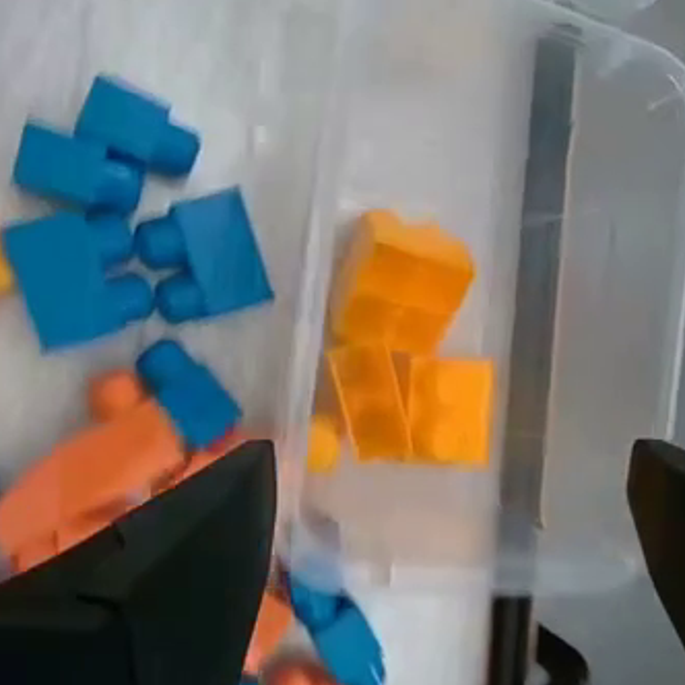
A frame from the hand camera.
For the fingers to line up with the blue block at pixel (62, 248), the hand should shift 17 cm to the left.
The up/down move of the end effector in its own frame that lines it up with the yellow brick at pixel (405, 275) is 3 cm down.
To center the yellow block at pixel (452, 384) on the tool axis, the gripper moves 3 cm to the right and 9 cm down.
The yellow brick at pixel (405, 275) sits 27 cm from the gripper's fingertips.
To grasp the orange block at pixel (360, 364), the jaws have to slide left.
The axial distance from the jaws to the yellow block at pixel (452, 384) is 26 cm.
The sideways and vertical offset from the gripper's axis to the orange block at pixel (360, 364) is 3 cm to the left and 7 cm down.
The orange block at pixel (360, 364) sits 37 cm from the camera.
